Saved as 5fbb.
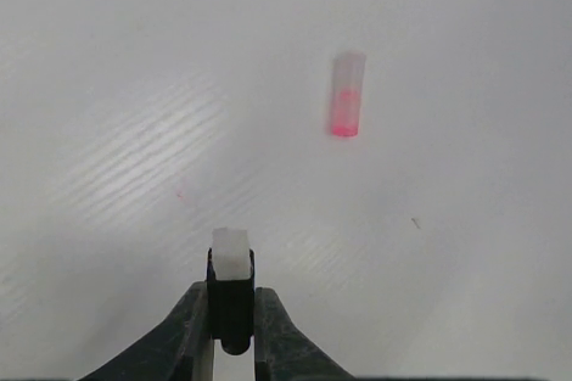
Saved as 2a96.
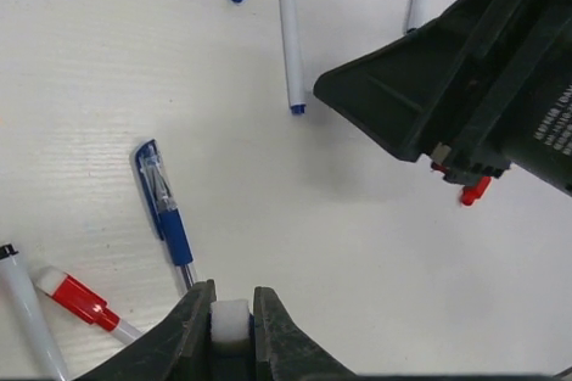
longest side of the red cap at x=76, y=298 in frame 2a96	3.3 cm
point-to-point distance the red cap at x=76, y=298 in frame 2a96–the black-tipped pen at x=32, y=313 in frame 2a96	1.9 cm
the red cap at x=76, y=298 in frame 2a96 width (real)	1.3 cm
